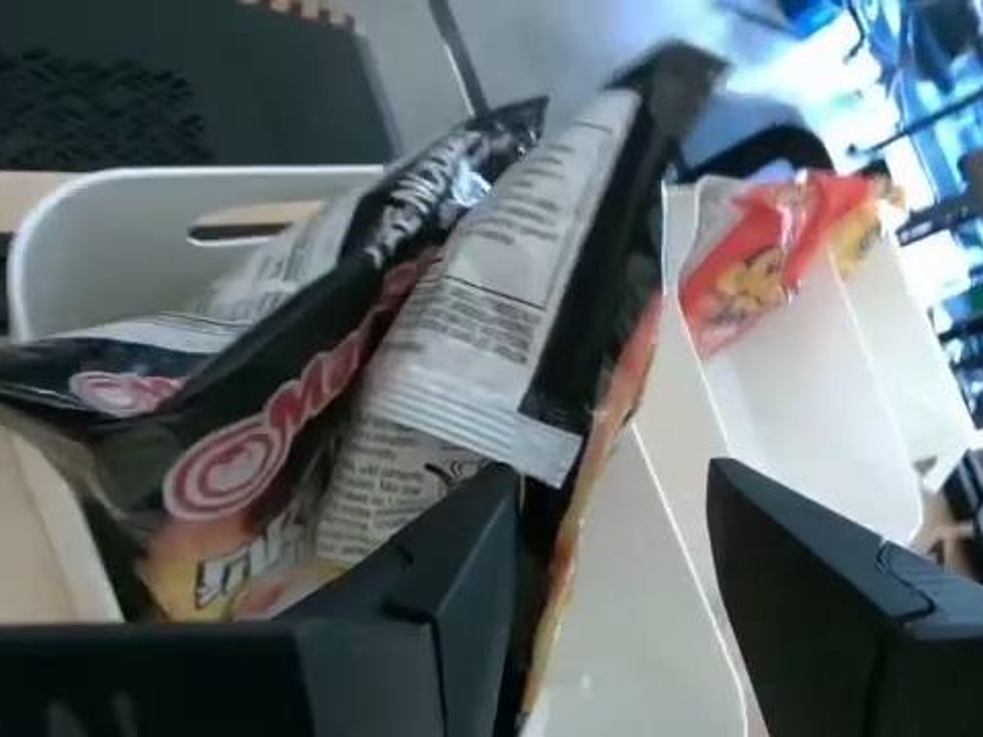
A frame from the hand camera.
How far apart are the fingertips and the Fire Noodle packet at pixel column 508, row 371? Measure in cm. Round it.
3cm.
